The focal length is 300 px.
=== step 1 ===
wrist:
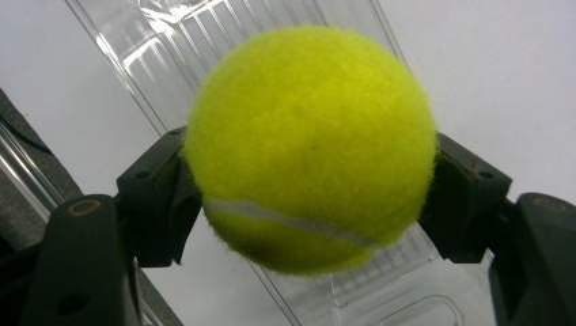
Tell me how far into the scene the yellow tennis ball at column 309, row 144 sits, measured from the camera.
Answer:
60mm
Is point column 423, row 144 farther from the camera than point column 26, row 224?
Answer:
no
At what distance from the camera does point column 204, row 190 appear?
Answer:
71mm
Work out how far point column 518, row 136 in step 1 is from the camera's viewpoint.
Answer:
200mm
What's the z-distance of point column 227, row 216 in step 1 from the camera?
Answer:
68mm
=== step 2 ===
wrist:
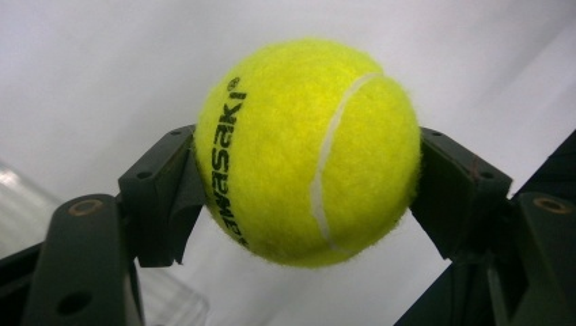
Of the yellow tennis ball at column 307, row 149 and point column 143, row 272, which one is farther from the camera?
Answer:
point column 143, row 272
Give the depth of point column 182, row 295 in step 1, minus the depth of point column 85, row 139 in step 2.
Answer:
46mm
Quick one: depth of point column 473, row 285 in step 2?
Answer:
223mm
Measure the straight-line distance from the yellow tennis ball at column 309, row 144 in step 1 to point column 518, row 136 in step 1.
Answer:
208mm
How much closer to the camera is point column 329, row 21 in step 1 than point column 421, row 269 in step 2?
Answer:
39mm
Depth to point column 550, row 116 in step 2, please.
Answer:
211mm
